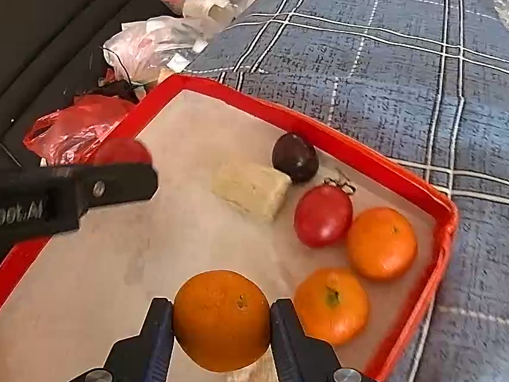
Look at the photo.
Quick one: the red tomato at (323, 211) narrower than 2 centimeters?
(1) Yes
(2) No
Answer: (2) No
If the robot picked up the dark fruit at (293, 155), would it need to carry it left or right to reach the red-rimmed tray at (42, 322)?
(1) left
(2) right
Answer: (1) left
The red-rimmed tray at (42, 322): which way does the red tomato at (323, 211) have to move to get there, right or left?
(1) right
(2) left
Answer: (2) left
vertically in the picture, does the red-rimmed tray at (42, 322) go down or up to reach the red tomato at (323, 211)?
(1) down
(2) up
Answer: (2) up
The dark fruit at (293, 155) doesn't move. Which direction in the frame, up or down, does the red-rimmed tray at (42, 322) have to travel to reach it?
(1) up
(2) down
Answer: (1) up
